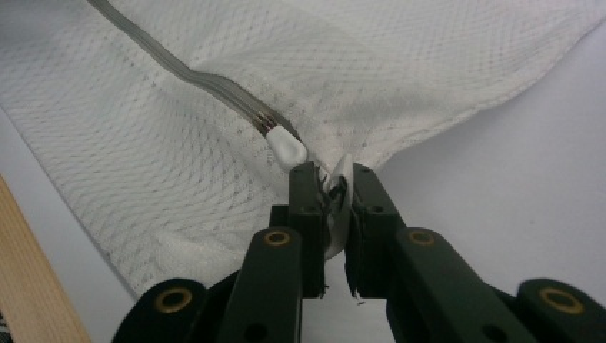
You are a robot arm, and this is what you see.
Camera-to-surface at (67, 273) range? 14.5 cm
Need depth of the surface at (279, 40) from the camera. 17.1 cm
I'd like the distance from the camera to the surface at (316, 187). 8.9 cm
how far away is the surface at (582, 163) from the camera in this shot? 16.8 cm
